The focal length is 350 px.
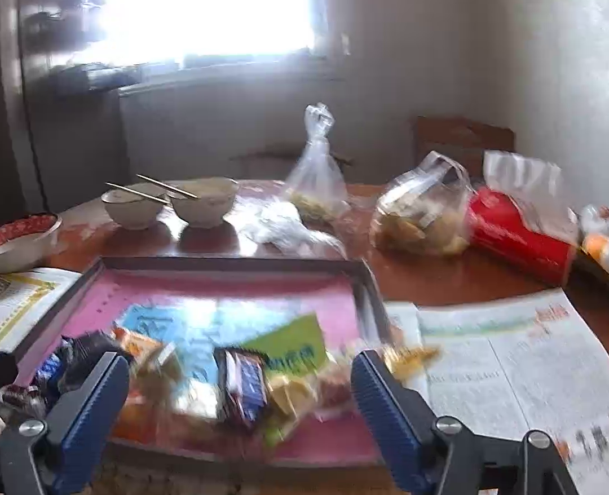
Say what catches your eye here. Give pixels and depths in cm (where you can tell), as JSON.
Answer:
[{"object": "red-rimmed bowl", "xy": [16, 240]}, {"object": "green packet", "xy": [292, 348], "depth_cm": 23.4}, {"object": "red pack", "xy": [523, 240], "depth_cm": 40.8}]

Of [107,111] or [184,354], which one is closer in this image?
[184,354]

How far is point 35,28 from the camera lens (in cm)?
63.9

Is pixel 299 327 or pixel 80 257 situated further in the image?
pixel 80 257

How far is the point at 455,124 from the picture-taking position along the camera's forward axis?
1116 mm

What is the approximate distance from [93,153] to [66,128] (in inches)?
7.07

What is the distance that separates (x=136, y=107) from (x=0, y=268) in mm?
1103

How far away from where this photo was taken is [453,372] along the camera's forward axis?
27.1cm

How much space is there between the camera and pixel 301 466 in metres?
0.158

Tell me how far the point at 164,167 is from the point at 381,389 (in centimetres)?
144.8

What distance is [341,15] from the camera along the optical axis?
1115 mm

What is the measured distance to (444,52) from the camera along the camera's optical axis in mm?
1167

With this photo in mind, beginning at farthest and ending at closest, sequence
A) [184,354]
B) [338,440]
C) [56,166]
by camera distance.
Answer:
[56,166]
[184,354]
[338,440]

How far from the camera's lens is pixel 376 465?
0.160 m

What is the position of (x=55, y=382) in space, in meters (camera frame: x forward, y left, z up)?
(0.192, 0.180, -0.100)

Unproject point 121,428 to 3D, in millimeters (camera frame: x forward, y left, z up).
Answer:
(176, 113, -117)

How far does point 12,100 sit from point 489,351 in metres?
1.125

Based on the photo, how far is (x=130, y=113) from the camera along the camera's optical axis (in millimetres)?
1243
